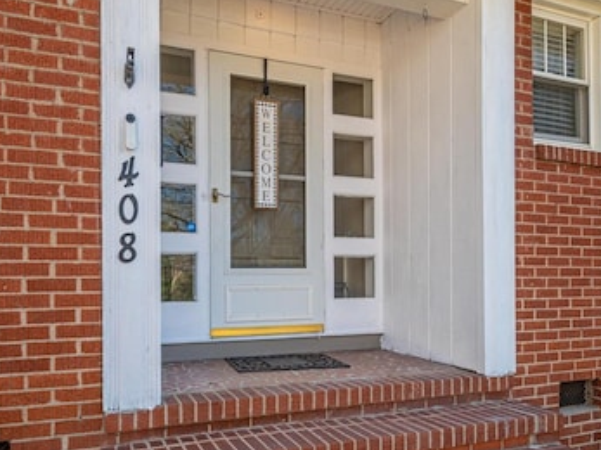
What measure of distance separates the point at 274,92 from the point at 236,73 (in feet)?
1.10

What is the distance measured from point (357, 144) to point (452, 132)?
0.86m

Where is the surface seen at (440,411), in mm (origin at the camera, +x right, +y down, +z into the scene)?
(778, 1062, 2844)

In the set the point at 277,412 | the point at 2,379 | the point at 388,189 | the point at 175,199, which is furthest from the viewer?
the point at 388,189

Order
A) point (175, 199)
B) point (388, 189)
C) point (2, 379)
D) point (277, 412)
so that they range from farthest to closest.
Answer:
1. point (388, 189)
2. point (175, 199)
3. point (277, 412)
4. point (2, 379)

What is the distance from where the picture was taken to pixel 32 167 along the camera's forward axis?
2.10 metres

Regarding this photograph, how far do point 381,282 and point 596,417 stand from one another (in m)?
1.69

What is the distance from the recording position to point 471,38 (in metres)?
3.43

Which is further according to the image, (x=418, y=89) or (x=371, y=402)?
(x=418, y=89)

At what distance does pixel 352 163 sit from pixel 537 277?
1.56 metres

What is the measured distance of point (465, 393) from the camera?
3032 mm

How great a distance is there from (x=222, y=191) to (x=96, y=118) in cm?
137

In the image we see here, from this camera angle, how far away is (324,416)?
2580 mm

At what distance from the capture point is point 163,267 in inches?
130

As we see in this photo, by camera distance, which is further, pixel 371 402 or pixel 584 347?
pixel 584 347

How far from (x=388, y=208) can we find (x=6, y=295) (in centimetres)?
284

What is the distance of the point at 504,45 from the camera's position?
3450 millimetres

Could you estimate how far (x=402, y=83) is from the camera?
4.00 meters

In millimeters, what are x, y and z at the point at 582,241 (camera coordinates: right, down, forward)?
(1890, 137, 3677)

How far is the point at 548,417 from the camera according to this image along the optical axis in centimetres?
290

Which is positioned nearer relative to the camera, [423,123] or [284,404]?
[284,404]

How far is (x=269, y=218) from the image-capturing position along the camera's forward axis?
3.74m

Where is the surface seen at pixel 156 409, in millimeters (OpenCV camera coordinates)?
(-674, 862, 2182)
